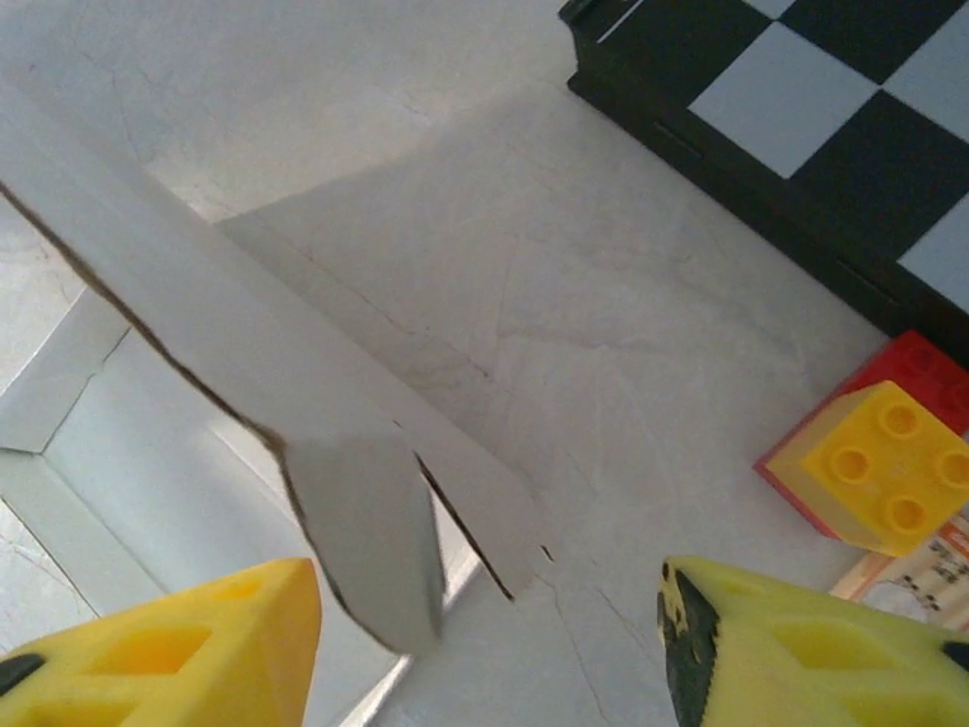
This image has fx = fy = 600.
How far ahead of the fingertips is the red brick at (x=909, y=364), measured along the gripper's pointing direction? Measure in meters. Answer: 0.096 meters
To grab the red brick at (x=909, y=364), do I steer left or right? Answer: right
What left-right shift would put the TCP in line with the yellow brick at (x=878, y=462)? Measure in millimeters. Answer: right by 98 millimeters
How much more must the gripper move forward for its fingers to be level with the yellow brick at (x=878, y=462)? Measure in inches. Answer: 2.1 inches
